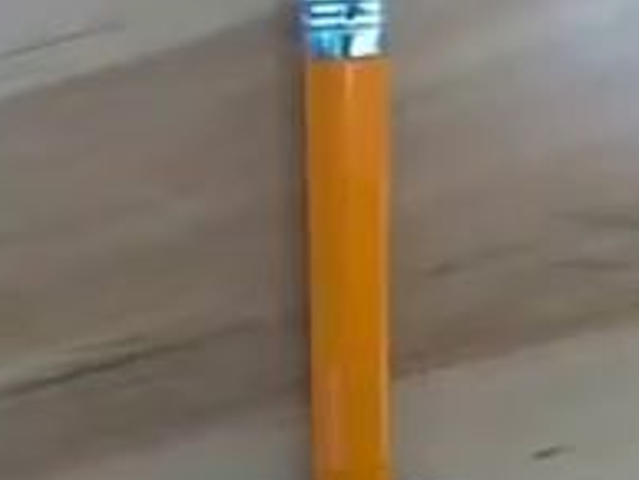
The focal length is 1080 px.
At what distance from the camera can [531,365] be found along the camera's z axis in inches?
4.04

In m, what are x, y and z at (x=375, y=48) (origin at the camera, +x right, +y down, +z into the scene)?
(0.004, -0.016, 0.091)

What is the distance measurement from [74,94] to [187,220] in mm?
14

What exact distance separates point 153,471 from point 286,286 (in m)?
0.022

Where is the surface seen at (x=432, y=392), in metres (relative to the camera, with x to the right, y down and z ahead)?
(0.011, 0.015, 0.102)

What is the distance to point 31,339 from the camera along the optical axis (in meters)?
0.096

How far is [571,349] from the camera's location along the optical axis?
0.336ft

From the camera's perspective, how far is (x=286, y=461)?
10.2cm

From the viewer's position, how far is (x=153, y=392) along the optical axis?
0.098 meters

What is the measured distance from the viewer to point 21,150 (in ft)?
0.303

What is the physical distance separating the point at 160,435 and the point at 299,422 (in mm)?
13

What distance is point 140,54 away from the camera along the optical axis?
9.2cm

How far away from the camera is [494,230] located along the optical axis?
0.325 ft

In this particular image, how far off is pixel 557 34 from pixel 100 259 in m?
0.044

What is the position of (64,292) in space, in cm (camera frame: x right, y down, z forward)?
(-2.3, 0.5, 9.5)

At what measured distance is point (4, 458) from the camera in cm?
9.8

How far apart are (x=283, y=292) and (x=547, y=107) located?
0.093ft
